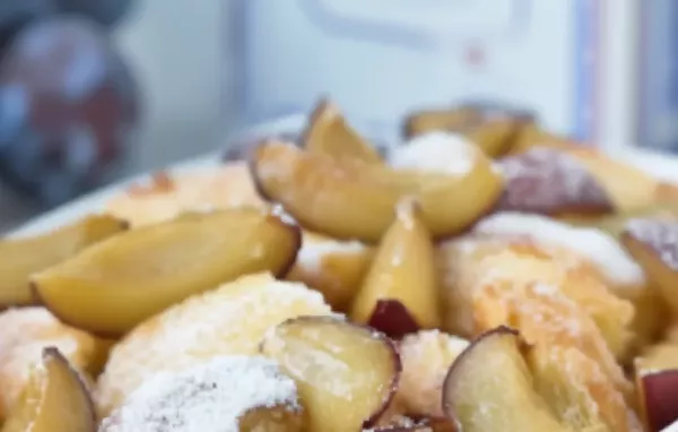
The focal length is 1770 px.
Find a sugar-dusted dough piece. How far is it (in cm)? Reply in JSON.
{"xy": [203, 333], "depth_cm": 25.2}
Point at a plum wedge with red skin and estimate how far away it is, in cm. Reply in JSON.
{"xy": [166, 266], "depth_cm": 27.4}
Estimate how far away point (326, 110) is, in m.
0.328
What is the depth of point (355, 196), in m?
0.289
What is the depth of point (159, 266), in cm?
27.4
